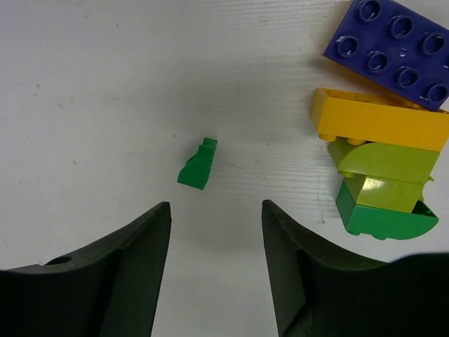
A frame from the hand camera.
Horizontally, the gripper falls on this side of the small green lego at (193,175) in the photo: right
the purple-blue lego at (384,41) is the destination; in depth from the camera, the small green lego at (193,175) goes closer
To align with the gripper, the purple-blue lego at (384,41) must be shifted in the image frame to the left.
